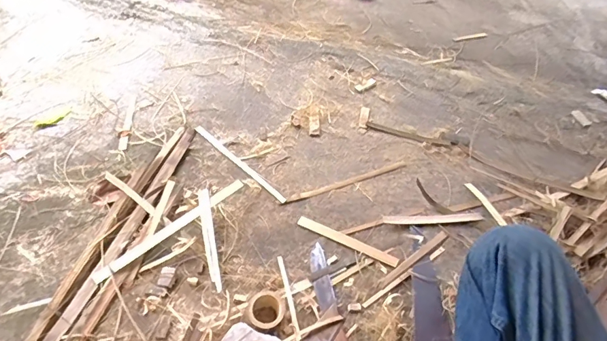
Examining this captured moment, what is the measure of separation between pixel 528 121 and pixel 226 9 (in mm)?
1136

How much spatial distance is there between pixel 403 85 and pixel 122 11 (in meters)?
1.009

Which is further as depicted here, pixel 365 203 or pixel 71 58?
pixel 71 58

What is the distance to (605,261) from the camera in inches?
33.12

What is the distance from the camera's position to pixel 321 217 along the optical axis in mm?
931

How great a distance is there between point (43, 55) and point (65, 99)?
251 mm

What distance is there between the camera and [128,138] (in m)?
1.063

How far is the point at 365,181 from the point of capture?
101.1cm

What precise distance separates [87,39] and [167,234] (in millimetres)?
869

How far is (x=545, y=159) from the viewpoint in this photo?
1078 millimetres

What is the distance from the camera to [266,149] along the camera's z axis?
1059 mm

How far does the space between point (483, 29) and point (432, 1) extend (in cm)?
24.0

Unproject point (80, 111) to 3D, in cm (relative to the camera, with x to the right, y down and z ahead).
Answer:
(-60.0, -15.9, 112.1)

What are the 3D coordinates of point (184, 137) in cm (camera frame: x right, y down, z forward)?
(-30.0, -8.3, 105.3)

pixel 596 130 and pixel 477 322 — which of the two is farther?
pixel 596 130

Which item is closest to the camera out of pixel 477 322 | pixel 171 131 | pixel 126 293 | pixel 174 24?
pixel 477 322

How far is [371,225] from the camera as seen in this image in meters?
0.915

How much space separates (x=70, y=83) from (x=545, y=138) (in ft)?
4.420

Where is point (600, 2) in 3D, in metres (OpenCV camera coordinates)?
(1.265, -0.717, 1.772)

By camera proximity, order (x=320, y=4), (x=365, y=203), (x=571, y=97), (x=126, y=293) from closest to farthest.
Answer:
(x=126, y=293)
(x=365, y=203)
(x=571, y=97)
(x=320, y=4)

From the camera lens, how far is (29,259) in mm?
825

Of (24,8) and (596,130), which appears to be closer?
(596,130)

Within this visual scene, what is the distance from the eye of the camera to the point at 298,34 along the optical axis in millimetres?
1499
